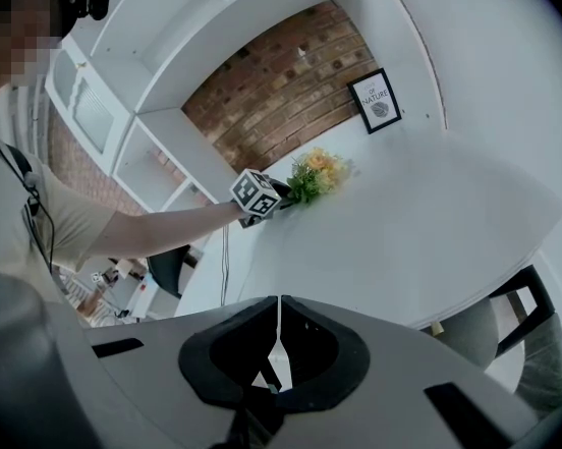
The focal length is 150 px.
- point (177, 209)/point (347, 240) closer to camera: Point (347, 240).
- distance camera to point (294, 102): 49.6 cm.
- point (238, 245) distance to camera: 48.3 cm.
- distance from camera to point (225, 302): 34.5 cm.
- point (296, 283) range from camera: 27.0 cm.
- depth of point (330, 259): 26.2 cm.
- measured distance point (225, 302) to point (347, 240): 31.7 cm.
